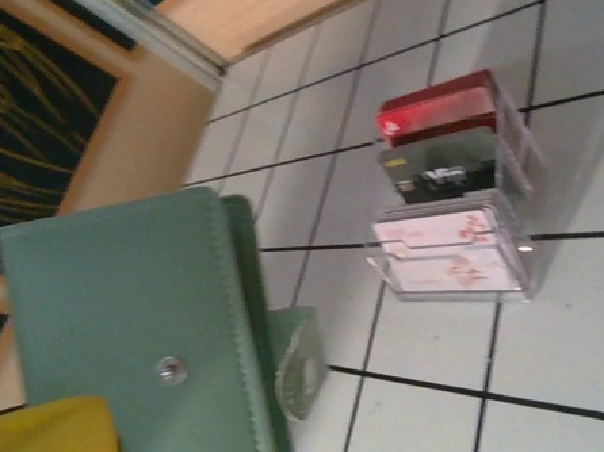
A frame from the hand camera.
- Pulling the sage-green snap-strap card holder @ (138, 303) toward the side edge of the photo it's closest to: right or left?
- left
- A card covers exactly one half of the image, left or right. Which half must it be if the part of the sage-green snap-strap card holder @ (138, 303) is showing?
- right
